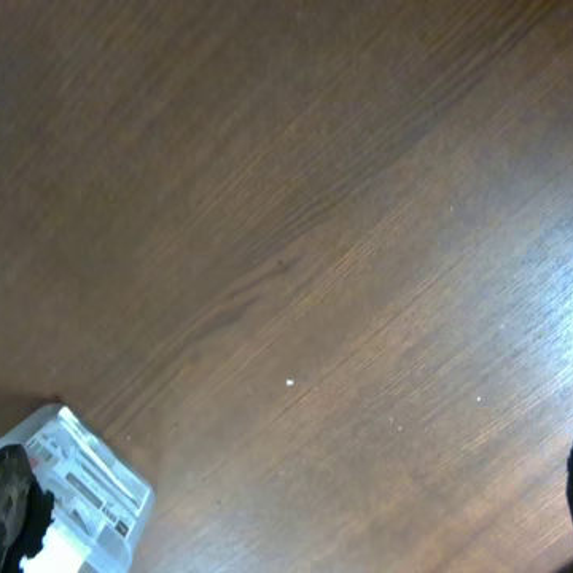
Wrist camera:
Operator: Robot self-check: advance 11 cm in gripper direction; still short of the white bottle?
A: Yes
B: No
Robot: A
Operator: Is the gripper to the left of the white bottle in the image?
A: No
B: Yes
Robot: A
